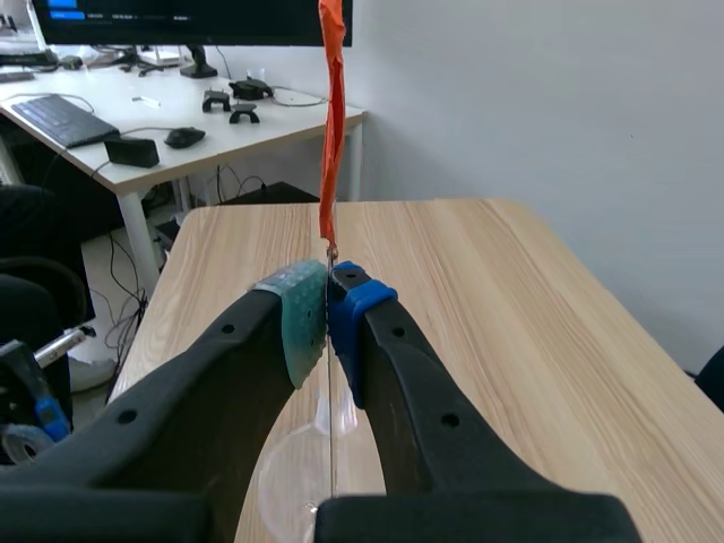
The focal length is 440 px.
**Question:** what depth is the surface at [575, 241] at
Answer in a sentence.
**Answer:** In this image, the depth of the surface at [575, 241] is roughly 38.2 inches.

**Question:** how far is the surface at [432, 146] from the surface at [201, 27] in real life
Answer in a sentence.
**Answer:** The real-world distance between the surface at [201, 27] and the surface at [432, 146] is approximately 26.6 inches.

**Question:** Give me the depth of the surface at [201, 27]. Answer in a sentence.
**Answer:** Along the camera's viewing axis, the surface at [201, 27] is 44.8 inches out.

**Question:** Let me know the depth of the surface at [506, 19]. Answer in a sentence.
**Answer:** Relative to the camera, the surface at [506, 19] sits at a depth of 34.6 inches.

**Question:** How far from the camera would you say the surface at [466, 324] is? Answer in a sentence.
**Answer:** The range from the camera to the surface at [466, 324] is 21.0 inches.

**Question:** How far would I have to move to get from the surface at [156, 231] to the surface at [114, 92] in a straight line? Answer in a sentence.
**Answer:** Measured point to point, the surface at [156, 231] and the surface at [114, 92] are 20.1 inches apart.

